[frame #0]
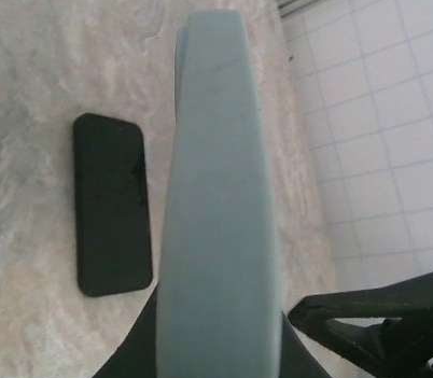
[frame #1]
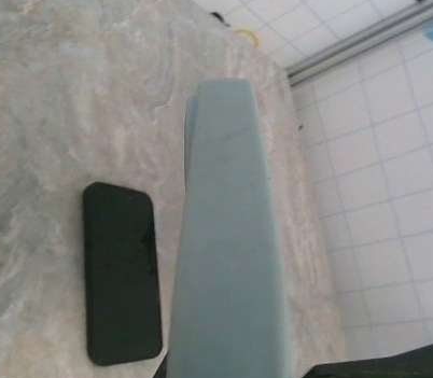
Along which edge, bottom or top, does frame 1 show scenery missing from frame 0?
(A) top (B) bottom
A
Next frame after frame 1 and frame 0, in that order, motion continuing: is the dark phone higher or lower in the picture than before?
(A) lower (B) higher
B
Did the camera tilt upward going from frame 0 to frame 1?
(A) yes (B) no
A
